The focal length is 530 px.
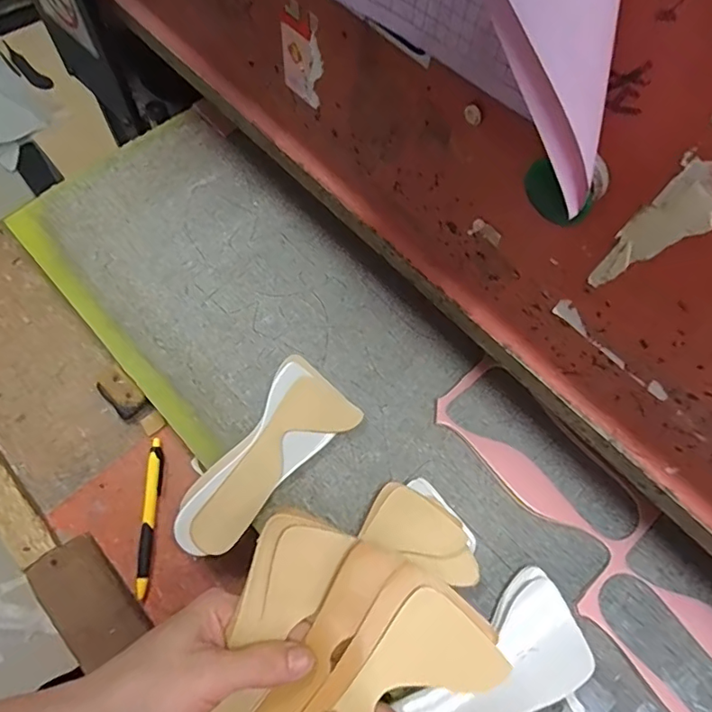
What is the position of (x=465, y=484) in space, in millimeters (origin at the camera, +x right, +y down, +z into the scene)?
(98, 115, 470)

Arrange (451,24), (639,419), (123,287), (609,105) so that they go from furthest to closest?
(123,287) → (639,419) → (451,24) → (609,105)

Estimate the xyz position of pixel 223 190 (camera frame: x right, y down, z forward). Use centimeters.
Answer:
(-14.7, -18.3, 58.1)

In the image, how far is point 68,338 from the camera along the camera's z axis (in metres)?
0.54

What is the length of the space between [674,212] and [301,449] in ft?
1.09

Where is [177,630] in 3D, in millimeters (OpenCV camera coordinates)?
(-102, 156, 300)

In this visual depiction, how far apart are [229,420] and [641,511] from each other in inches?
14.81

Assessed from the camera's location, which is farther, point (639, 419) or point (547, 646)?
point (547, 646)

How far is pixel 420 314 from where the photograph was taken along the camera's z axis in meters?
0.54

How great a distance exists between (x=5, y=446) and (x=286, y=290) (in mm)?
303

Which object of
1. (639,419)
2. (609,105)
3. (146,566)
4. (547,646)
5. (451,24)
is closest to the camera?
(609,105)

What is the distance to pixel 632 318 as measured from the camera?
316mm

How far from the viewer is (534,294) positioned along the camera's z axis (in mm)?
367

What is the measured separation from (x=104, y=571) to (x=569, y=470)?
0.42 metres

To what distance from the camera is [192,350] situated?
1.665 feet

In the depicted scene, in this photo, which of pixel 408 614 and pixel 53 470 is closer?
pixel 408 614

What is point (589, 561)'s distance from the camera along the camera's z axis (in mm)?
449

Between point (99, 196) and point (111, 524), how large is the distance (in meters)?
0.35

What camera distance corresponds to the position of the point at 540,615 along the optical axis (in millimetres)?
414

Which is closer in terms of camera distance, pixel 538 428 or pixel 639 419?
pixel 639 419

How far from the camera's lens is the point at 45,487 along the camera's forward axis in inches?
19.11

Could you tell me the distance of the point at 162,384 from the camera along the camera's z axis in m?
0.49
